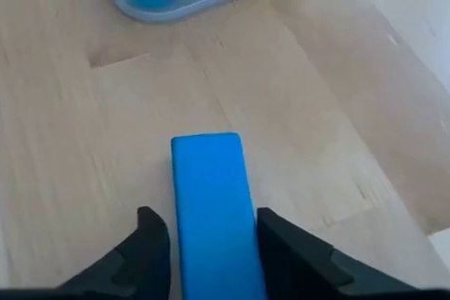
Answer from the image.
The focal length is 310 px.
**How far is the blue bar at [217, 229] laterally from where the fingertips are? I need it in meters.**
Left 0.002 m

